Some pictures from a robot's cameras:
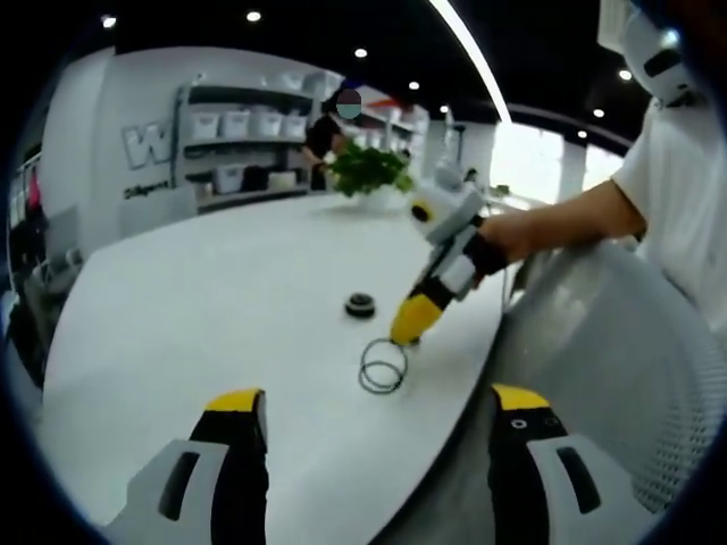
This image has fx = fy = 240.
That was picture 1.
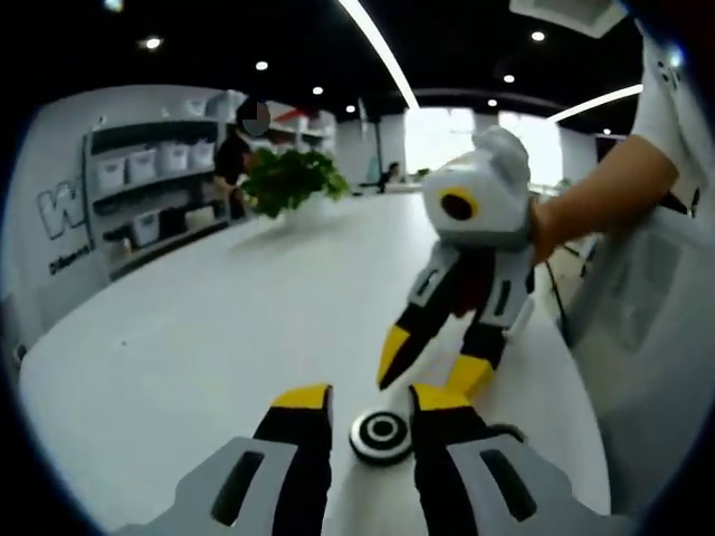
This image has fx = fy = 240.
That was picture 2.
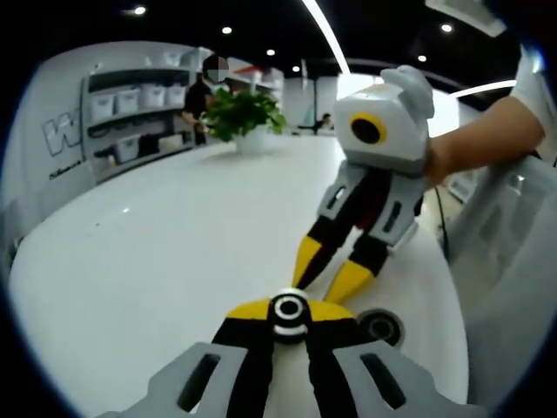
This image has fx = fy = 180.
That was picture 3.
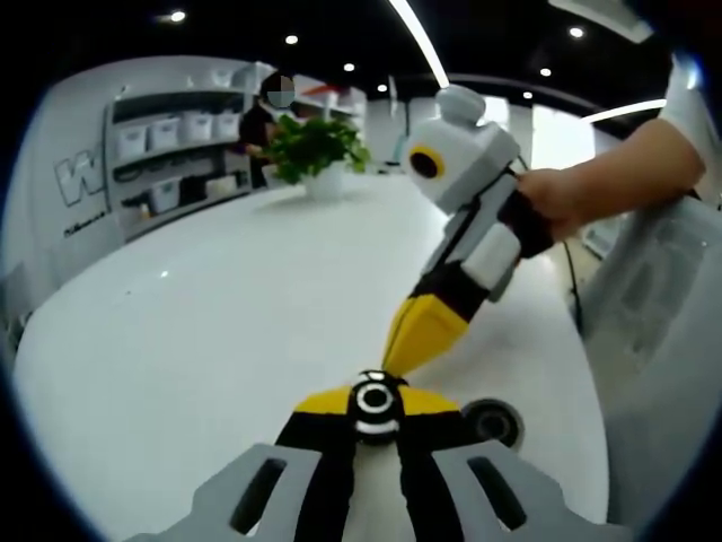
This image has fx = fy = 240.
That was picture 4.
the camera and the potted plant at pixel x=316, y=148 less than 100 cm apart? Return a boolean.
true
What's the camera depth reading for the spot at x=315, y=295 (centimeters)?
24.8 cm
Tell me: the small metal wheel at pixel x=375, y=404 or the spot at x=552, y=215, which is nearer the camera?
the small metal wheel at pixel x=375, y=404
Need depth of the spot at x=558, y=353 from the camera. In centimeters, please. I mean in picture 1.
19.1 cm
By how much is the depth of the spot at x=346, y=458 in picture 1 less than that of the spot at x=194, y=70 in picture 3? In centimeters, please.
148.8 cm
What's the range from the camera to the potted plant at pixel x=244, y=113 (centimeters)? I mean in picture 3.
62.4 cm
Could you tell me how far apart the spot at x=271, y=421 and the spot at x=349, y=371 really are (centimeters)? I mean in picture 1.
9.7 cm
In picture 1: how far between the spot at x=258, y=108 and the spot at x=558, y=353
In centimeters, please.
312.5 cm
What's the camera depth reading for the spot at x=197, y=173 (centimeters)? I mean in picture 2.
163.9 cm
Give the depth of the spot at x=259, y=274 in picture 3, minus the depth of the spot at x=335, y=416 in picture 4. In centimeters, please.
9.4 cm
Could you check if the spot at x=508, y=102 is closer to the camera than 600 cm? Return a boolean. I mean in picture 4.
true
